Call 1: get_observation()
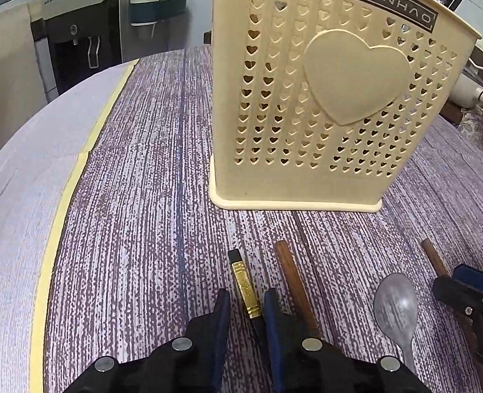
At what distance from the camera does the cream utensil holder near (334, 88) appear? Approximately 106 mm
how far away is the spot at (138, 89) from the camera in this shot Approximately 300 mm
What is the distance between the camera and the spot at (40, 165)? Approximately 188 mm
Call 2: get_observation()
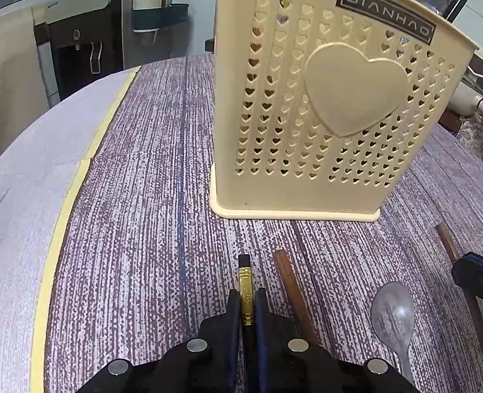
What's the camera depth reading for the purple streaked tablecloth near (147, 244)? Approximately 148 mm
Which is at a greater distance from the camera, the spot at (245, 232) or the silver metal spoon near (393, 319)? The spot at (245, 232)
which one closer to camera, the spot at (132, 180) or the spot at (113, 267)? The spot at (113, 267)
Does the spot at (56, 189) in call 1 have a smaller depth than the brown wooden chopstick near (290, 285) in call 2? No
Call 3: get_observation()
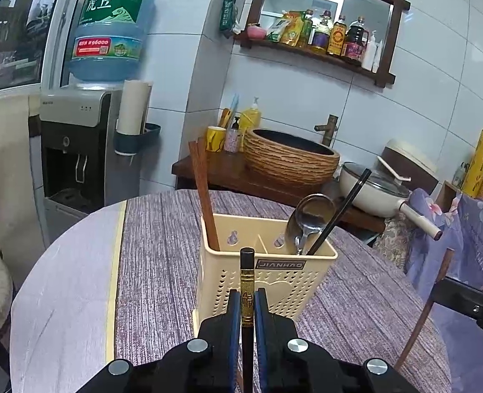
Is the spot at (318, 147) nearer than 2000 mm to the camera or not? Yes
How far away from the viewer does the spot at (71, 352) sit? Approximately 211 mm
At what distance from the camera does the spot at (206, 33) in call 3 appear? Approximately 786 mm
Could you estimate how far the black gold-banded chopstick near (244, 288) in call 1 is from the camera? Approximately 127 mm
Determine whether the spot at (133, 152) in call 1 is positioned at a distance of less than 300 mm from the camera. Yes
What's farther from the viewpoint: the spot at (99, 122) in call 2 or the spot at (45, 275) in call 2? The spot at (99, 122) in call 2
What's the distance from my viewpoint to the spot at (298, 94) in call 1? Approximately 111 mm
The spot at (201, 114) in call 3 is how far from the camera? Approximately 1023 mm
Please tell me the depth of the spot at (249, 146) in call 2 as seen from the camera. Approximately 133 mm
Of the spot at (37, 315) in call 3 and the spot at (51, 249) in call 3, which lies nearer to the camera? The spot at (37, 315) in call 3
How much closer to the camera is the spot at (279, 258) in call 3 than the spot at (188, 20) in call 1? 446 mm
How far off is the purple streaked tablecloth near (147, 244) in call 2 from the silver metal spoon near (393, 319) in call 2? Approximately 152 mm
